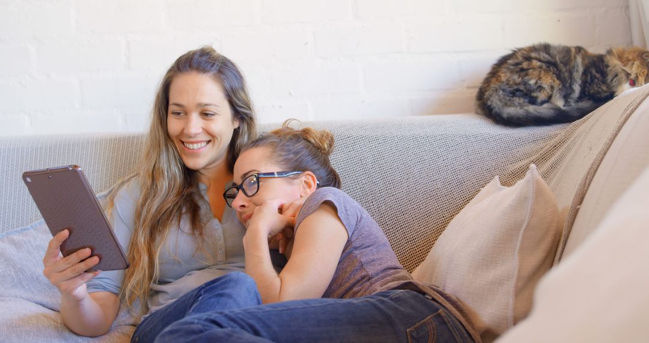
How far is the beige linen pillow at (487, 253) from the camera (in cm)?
118.3
